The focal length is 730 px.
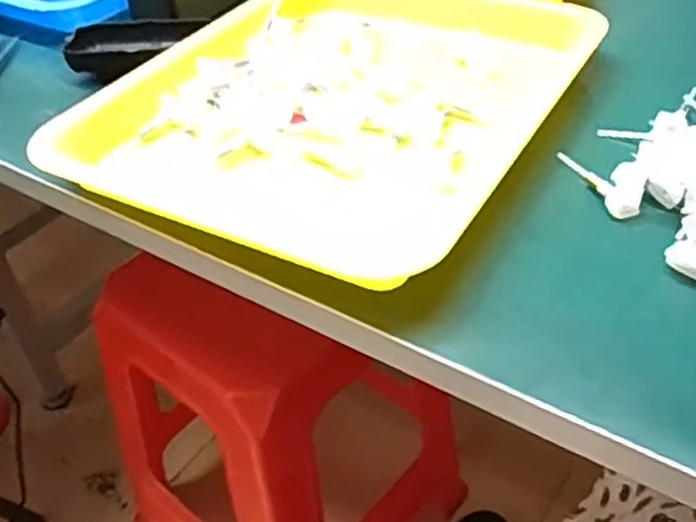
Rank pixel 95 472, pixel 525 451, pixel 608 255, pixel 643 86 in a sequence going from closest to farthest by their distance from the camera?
pixel 608 255, pixel 643 86, pixel 525 451, pixel 95 472

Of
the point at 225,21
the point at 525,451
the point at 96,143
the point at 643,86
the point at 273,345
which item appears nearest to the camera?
the point at 96,143

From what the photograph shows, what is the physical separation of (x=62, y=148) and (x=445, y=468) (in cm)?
70.9

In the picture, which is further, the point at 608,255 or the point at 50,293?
the point at 50,293

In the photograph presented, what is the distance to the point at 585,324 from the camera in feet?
1.09

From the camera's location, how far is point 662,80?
493 mm

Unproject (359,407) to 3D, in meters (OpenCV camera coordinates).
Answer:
(0.013, 0.175, 0.870)

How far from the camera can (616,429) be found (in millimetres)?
294

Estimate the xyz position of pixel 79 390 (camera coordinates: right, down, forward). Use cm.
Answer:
(-47.2, 22.7, 128.6)

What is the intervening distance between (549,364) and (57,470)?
1075 mm

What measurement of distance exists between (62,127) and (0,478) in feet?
3.08

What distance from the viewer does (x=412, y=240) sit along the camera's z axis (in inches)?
15.12

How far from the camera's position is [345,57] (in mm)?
530

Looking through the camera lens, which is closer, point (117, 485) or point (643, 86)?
point (643, 86)

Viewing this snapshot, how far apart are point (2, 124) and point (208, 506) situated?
2.508ft

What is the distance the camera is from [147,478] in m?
0.90

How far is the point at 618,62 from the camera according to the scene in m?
0.52

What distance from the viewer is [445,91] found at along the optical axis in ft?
1.59

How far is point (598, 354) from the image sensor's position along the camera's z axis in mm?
319

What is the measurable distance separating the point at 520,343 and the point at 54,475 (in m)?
1.06

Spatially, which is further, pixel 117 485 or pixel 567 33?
pixel 117 485

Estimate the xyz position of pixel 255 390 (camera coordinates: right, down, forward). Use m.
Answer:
(-0.085, 0.119, 0.671)

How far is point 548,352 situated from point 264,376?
0.39m
